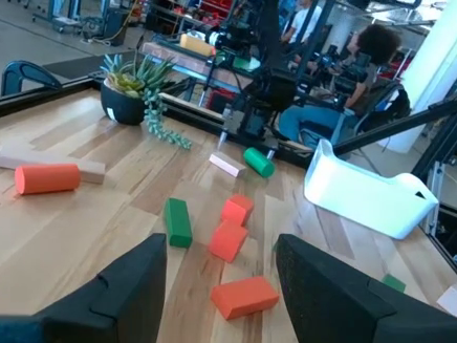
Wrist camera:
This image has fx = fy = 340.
Measured across, the red block at (244, 297) comes to 30 millimeters.
The distance between the lens and the white tray is 547 millimeters.
From the viewpoint of this photo, the green bar at (179, 234) is 364 millimeters away.
